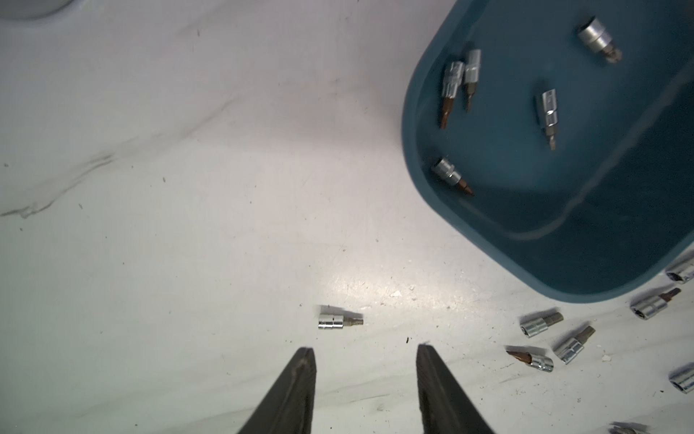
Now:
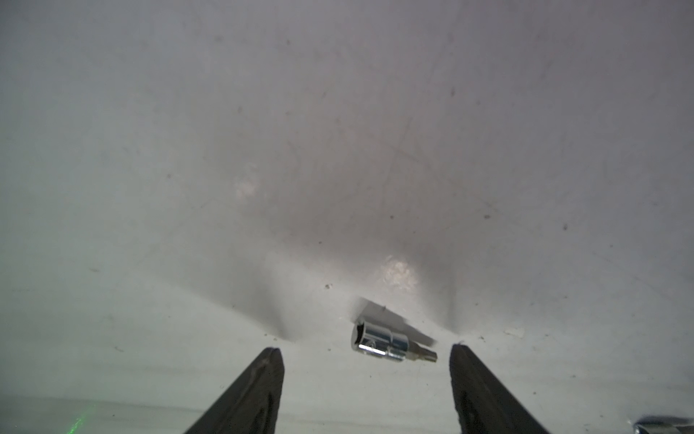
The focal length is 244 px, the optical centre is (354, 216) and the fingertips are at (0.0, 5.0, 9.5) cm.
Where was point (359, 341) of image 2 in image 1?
[318, 324]
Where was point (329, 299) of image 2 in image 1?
[303, 311]
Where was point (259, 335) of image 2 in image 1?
[282, 341]
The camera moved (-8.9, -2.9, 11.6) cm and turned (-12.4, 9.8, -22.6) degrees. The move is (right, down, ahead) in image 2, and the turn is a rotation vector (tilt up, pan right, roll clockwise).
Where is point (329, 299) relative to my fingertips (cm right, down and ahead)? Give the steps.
Same point in image 1: (303, 311)
Lens distortion: small
Corrected for the turn = (303, 311) rotated by (12.4, -9.8, 22.6) degrees = (239, 224)
Parallax in x = 239 - 329 = -90 px
Pixels from centre = 239 - 354 = -115 px
Depth = (focal length * move right - pixels from centre * move ahead) / parallax = (244 * (-8.9) - (-115) * 11.6) / (-90) = (-2171.6 - (-1334)) / (-90) = -837.6 / (-90) = 9.3 cm
Right of the camera ~ -1.0 cm
Down from the camera ~ 3.0 cm
Offset = (right, down, depth) - fingertips = (-1.0, 3.0, 9.3) - (0.0, 5.0, 9.5) = (-1.0, -2.0, -0.2) cm
Between the fingers? no
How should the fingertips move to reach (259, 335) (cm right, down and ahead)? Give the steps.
Same point in image 1: (282, 341)
Lens distortion: small, but non-square pixels can throw off triangulation
Depth ~ 10.7 cm
Right of the camera ~ -4.2 cm
Down from the camera ~ 4.9 cm
Offset = (right, down, depth) - fingertips = (-4.2, 4.9, 10.7) - (0.0, 5.0, 9.5) = (-4.2, -0.1, 1.2) cm
Between the fingers? maybe
